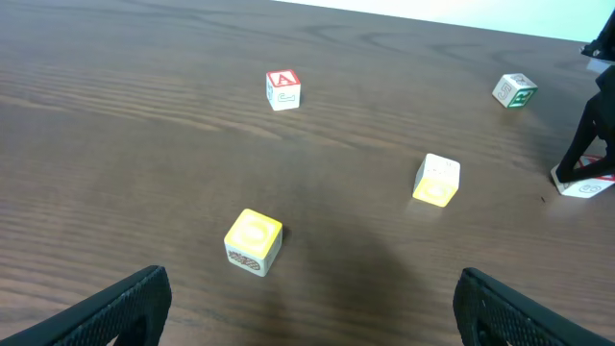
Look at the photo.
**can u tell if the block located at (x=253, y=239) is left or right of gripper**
left

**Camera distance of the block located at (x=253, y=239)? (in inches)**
8.1 inches

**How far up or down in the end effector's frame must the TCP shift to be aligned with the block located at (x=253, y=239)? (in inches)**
2.2 inches down

